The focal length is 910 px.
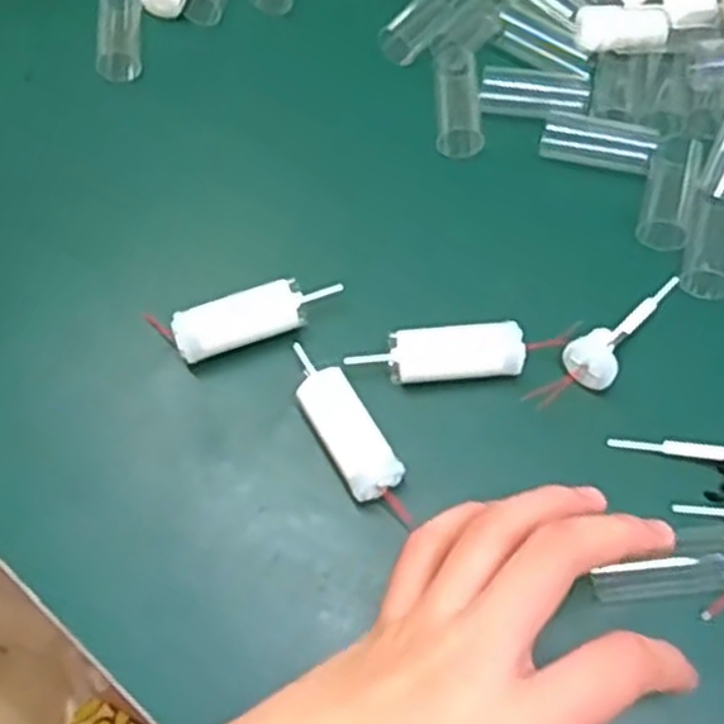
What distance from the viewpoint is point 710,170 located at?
0.389m

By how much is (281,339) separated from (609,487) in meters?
0.138

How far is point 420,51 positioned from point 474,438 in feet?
0.637

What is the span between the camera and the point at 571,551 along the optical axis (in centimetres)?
27.1

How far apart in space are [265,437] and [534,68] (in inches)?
8.48

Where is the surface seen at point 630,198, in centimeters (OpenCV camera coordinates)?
(11.8, -7.3, 39.4)

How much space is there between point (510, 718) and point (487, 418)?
0.431 feet

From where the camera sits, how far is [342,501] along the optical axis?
13.41 inches

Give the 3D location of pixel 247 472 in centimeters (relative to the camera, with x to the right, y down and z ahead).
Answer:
(-4.4, 4.1, 34.7)

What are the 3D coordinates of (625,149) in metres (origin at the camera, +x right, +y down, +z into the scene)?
(0.118, -0.095, 0.400)

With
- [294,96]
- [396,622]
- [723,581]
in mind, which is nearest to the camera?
[396,622]

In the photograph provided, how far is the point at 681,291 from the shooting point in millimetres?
374

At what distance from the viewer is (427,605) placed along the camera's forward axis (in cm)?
27.8

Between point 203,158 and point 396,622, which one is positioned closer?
point 396,622

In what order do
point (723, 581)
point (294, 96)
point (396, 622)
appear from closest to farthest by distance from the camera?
point (396, 622), point (723, 581), point (294, 96)

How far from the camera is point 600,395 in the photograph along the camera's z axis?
0.356 metres

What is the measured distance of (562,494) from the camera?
0.298 metres

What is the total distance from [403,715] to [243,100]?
316 mm

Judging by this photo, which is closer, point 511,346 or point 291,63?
point 511,346

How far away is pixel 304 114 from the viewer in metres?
0.452

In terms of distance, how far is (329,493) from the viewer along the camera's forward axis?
342 mm

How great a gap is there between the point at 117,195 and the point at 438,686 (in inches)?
12.78
